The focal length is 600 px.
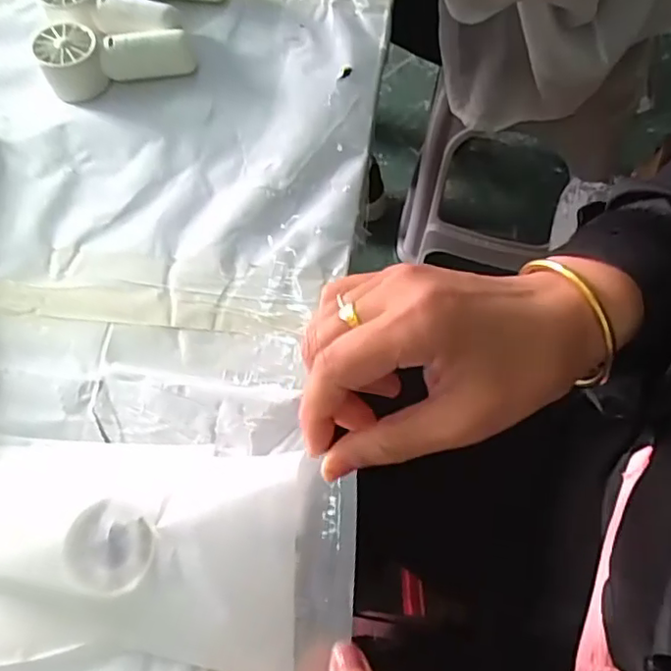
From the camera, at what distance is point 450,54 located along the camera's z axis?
76.4 cm

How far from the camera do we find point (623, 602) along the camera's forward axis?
0.287 m

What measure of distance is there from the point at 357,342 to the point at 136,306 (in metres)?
0.182

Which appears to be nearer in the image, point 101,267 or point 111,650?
point 111,650

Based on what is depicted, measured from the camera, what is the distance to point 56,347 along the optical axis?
1.179 ft

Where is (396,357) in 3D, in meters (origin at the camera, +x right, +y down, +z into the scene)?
(0.025, 0.009, 0.243)

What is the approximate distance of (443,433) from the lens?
0.837 feet

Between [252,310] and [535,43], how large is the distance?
1.612ft

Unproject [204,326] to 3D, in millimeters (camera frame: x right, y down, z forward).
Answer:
(-79, -6, 363)

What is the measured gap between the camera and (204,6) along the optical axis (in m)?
0.492

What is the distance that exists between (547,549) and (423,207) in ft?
2.606

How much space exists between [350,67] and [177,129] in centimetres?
13.6

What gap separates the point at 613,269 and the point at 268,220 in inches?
8.49

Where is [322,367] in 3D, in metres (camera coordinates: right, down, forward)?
(-0.005, 0.013, 0.249)

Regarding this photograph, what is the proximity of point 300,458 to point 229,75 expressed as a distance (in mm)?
317

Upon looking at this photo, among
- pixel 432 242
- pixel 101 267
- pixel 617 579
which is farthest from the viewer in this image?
pixel 432 242

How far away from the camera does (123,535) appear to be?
0.904ft

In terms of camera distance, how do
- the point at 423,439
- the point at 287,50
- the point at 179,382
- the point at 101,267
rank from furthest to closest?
the point at 287,50 > the point at 101,267 > the point at 179,382 > the point at 423,439

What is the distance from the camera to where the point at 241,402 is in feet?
1.104

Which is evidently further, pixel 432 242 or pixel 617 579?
pixel 432 242

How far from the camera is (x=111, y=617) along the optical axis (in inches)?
10.63

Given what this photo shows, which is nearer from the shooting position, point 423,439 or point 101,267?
point 423,439

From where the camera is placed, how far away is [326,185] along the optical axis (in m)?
0.405
